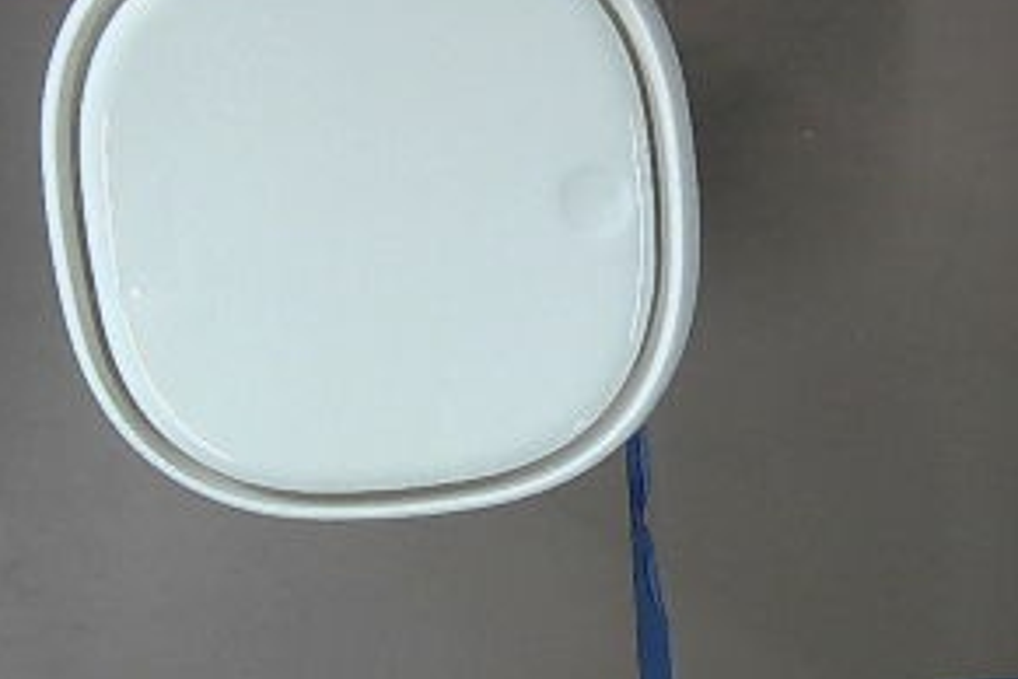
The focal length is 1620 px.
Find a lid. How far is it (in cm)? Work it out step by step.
Position in the image: (376, 201)
Edge pixels: (50, 224), (691, 166)
Size in the image = sqrt((691 - 50)^2 + (224 - 166)^2) = 644 px
Physical size: about 13.0 cm
Depth = focal length * physical size / size in the image = 1620 * 13.0 / 644 = 32.7 cm
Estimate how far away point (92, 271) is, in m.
0.329
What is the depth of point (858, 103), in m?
0.464
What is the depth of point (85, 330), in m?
0.331
